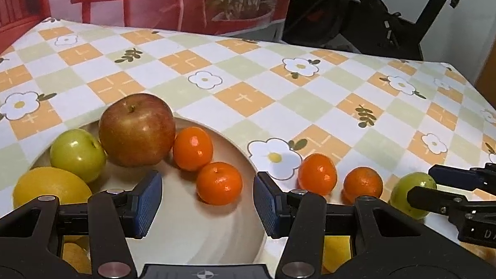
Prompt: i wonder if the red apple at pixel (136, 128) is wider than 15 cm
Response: no

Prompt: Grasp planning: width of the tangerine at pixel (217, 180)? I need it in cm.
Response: 3.7 cm

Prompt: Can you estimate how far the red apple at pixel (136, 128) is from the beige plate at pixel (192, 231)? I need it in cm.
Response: 9.1 cm

